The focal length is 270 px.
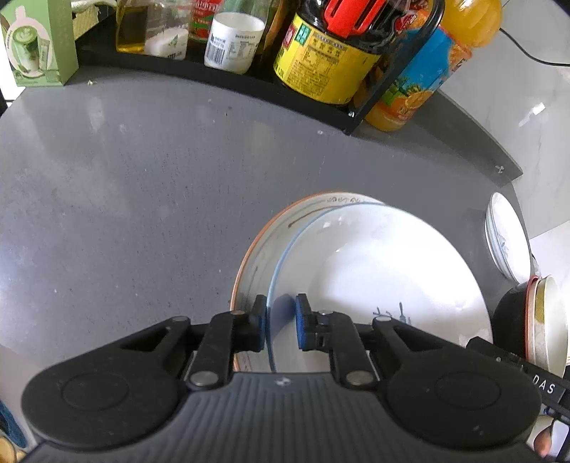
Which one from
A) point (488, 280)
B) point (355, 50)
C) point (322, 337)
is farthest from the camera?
point (488, 280)

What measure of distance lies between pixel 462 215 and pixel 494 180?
0.874 ft

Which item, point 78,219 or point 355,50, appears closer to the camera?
point 78,219

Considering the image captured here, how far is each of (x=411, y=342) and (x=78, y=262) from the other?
21.0 centimetres

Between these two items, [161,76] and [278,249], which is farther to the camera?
[161,76]

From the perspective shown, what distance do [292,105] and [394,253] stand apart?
189 millimetres

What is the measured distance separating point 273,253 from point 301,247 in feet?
0.068

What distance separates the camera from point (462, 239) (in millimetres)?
316

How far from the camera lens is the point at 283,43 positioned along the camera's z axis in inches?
9.05

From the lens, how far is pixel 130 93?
0.213m

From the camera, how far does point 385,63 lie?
249 millimetres

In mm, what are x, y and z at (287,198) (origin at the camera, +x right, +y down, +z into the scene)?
(3, -34, 233)

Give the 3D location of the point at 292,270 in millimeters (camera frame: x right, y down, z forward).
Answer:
(6, 22, 174)

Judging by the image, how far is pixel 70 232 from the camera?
156 mm

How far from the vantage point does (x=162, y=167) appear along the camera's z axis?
20.1 centimetres

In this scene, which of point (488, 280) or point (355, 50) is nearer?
point (355, 50)

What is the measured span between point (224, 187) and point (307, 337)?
0.152m

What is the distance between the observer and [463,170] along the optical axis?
0.394 meters

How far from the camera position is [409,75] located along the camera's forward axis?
236 millimetres

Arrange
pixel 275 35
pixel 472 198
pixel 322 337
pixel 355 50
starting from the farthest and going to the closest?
pixel 472 198
pixel 275 35
pixel 355 50
pixel 322 337

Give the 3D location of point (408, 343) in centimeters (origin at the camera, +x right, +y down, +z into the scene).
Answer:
(4.5, 3.8, 8.2)

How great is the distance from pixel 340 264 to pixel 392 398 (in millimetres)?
151

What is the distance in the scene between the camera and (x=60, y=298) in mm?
138
